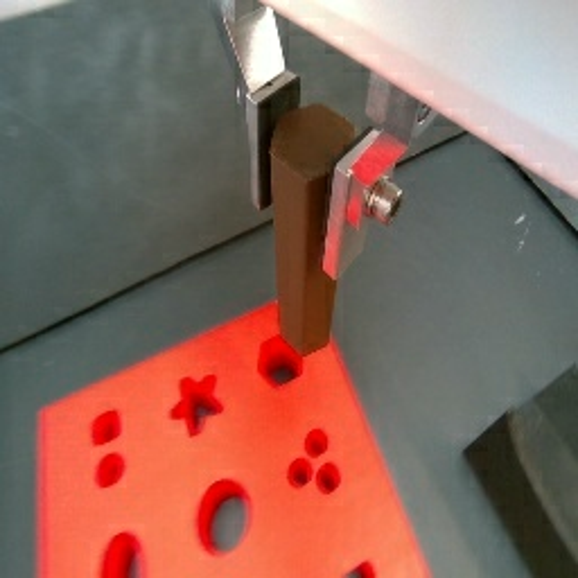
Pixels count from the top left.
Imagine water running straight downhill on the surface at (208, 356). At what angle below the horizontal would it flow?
1 deg
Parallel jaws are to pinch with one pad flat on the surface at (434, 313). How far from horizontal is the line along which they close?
90 deg
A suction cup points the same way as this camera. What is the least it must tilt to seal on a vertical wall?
56 deg
